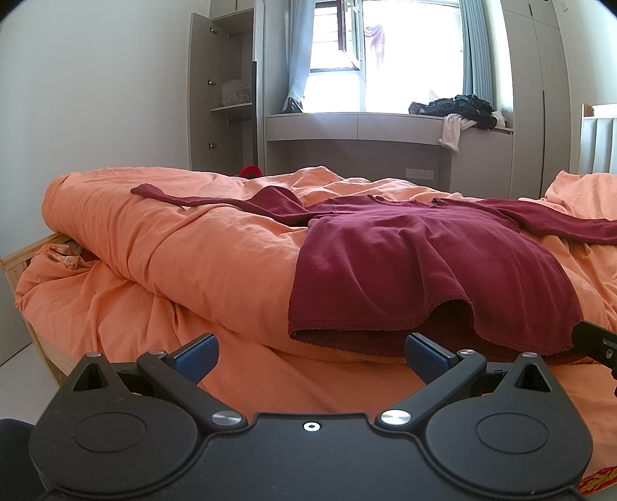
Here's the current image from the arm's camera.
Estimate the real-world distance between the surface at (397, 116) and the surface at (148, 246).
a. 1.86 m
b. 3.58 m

a. 1.86 m

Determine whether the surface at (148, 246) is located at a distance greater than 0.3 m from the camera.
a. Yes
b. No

a. Yes

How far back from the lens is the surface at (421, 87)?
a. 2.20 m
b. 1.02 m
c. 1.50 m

a. 2.20 m

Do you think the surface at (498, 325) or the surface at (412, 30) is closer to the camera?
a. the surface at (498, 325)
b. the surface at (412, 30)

a. the surface at (498, 325)

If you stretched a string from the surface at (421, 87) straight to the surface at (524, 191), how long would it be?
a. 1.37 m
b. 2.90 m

a. 1.37 m

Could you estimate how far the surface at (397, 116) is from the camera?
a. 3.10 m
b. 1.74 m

b. 1.74 m

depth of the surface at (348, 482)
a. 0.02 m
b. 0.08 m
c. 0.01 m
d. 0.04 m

d. 0.04 m

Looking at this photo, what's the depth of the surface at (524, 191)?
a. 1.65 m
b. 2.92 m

a. 1.65 m

